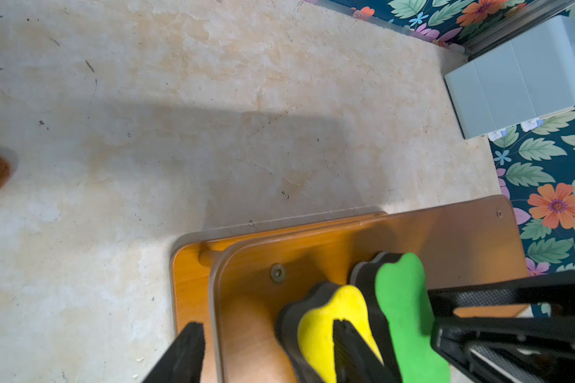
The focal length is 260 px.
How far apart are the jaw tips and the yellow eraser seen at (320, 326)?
2.3 centimetres.

